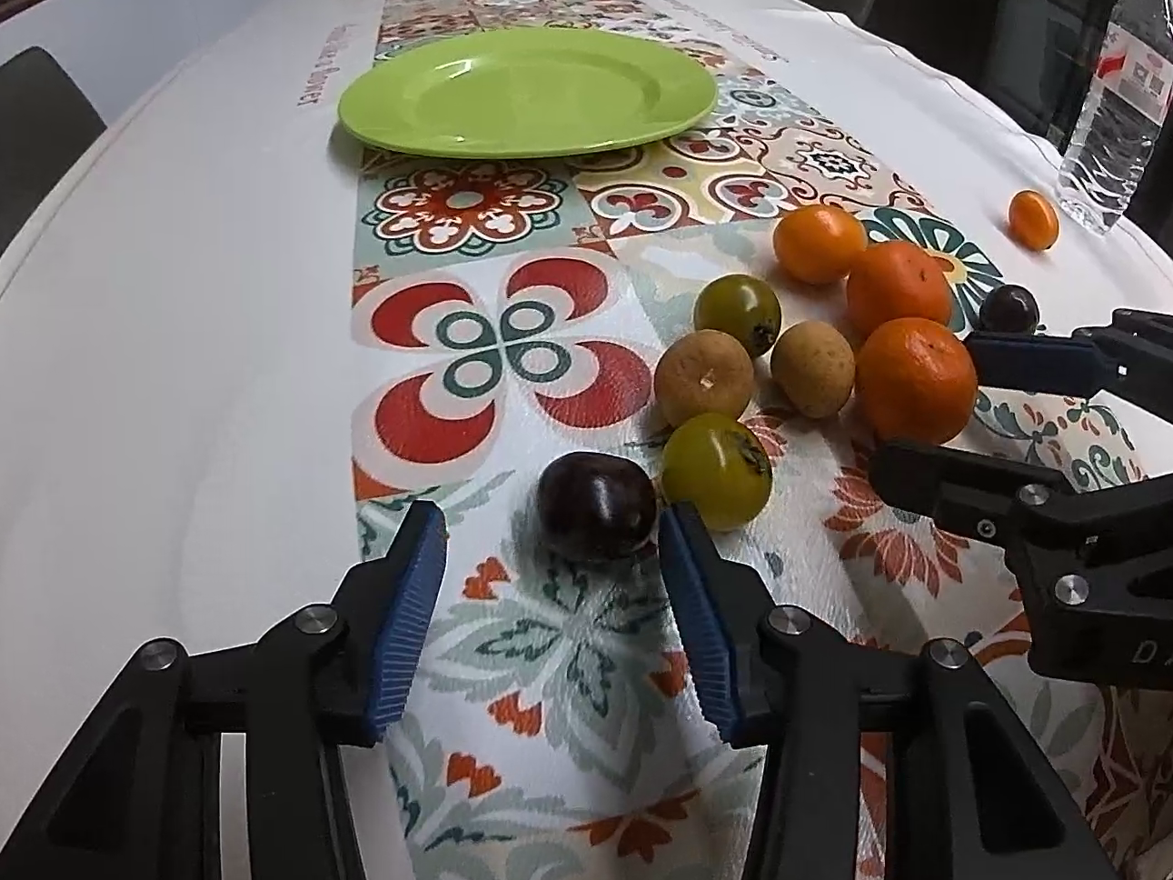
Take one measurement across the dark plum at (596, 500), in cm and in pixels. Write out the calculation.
Real size ~ 2.5 cm
Edge pixels: (596, 452), (596, 562)
Size in pixels = 562 - 452 = 110 px
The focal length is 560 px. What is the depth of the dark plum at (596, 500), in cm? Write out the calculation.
Distance from the camera = focal length * real size / size in pixels = 560 * 2.5 / 110 = 12.7 cm
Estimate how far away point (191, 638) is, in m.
0.112
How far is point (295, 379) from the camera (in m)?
0.169
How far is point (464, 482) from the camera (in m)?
0.144
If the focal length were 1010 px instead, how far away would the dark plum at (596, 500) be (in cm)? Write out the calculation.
Distance from the camera = focal length * real size / size in pixels = 1010 * 2.5 / 110 = 23.0 cm
